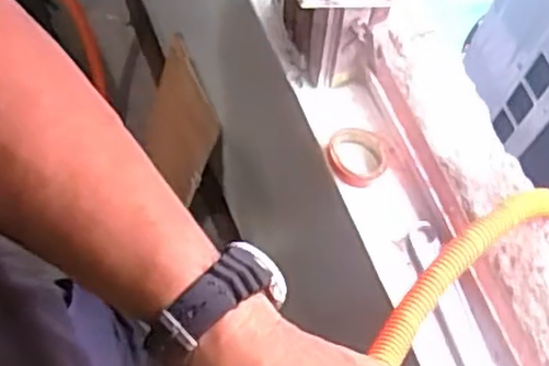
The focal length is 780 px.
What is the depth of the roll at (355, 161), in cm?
59.1
